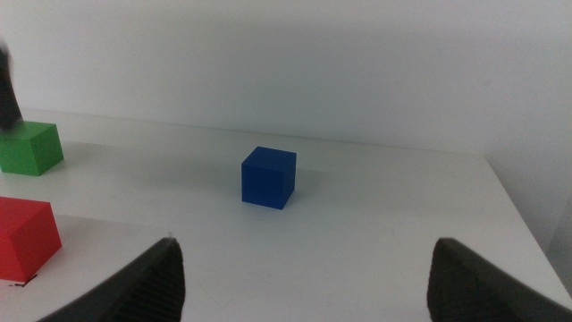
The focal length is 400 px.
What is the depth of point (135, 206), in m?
0.458
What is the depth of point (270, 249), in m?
0.399
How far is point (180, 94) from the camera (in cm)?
65.0
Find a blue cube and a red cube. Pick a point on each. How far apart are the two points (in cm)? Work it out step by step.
Blue cube: pixel (267, 177), depth ≈ 44.7 cm
Red cube: pixel (25, 237), depth ≈ 34.1 cm
Gap in the image plane ≈ 20.5 cm
Depth gap = 44.7 - 34.1 = 10.6 cm
Distance = sqrt(gap in the image plane^2 + depth gap^2) = sqrt(20.5^2 + 10.6^2) = 23.1 cm
